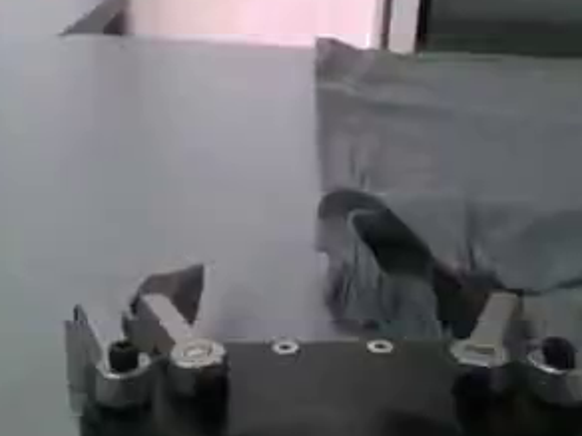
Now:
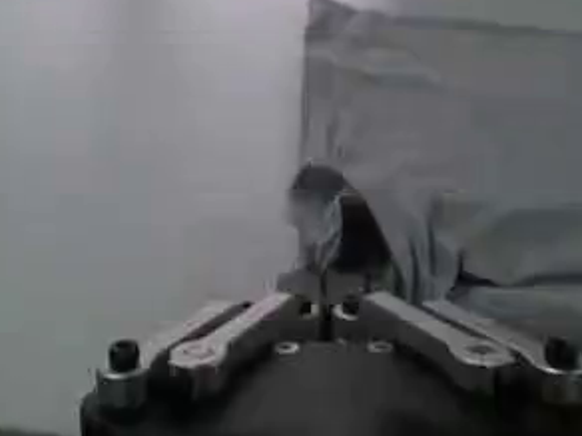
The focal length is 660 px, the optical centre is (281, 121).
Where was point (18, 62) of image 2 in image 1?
out of view
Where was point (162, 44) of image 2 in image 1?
[116, 274]
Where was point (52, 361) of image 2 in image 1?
out of view
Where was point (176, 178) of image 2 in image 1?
out of view
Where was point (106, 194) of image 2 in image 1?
out of view
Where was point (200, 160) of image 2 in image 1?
out of view
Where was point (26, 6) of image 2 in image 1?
out of view
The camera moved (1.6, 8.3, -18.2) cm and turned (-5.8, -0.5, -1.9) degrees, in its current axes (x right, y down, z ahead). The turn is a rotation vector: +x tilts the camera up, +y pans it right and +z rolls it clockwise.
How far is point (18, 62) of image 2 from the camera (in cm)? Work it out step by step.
Match in image 1: out of view, so can't triangulate
Depth by eye ~ 40.6 cm
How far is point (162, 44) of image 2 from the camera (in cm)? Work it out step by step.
Match in image 1: (116, 274)
Lens distortion: small
Without the rotation = (116, 274) rotated by (5.8, 0.5, 1.9) degrees = (121, 199)
Parallax in y = 199 - 44 = 155 px
Pixels from centre = 199 - 121 = 78 px
Depth = (focal length * move down - pixels from centre * move ahead) / parallax = (660 * 8.3 - 78 * (-18.2)) / 155 = (5478 - (-1419.6)) / 155 = 6897.6 / 155 = 44.5 cm
